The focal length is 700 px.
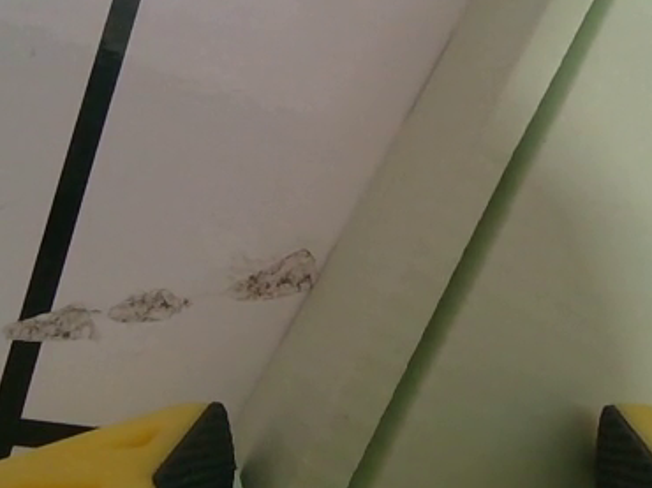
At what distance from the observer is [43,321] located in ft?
0.361

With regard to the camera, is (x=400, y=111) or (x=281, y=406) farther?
(x=400, y=111)

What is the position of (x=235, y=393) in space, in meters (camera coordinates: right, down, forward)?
(-0.014, 0.024, 0.119)

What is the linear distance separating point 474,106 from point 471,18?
0.034m

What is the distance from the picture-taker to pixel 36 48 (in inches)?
4.22

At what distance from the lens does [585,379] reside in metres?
0.095

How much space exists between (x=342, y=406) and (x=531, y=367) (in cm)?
2.6

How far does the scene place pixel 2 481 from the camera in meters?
0.077

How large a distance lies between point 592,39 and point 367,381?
0.054 m

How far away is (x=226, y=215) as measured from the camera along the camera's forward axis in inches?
4.60

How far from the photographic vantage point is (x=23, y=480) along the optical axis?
0.254 feet

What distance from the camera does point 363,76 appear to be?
4.82 inches

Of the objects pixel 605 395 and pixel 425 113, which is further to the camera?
pixel 425 113

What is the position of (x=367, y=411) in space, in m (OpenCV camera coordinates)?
(0.005, 0.020, 0.087)

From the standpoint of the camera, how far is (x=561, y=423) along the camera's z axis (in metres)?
0.094

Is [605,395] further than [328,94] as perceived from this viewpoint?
No

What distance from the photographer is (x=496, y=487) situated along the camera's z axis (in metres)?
0.092

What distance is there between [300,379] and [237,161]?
38 millimetres

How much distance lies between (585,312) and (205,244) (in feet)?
0.197

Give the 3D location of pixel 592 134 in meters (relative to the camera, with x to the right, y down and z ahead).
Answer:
(0.037, -0.015, 0.091)

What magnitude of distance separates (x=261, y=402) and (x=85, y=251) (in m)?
0.036
